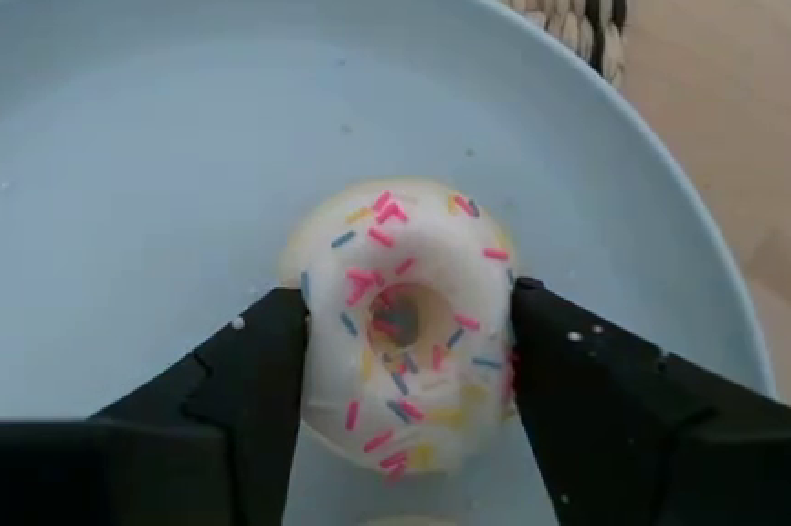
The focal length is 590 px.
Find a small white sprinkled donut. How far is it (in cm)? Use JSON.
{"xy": [400, 258], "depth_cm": 9.5}
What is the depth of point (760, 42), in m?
0.14
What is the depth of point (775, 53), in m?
0.14
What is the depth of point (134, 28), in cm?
12.5
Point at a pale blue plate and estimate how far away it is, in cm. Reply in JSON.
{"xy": [39, 196], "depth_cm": 12.3}
